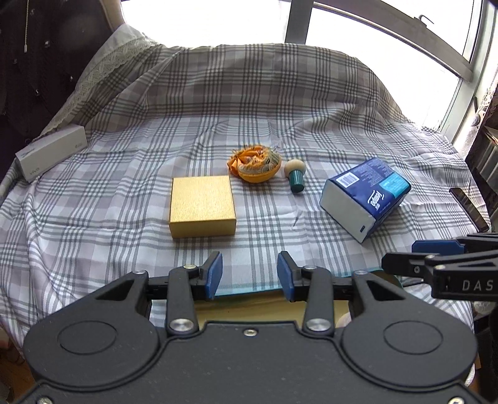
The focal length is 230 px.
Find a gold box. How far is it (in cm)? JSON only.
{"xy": [201, 208], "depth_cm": 30.1}
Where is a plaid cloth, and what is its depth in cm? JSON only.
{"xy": [171, 112], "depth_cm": 56.0}
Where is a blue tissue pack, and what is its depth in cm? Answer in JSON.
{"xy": [360, 197], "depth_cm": 31.5}
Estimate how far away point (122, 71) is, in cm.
45.7
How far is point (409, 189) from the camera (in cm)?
36.4
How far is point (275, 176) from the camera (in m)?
0.422
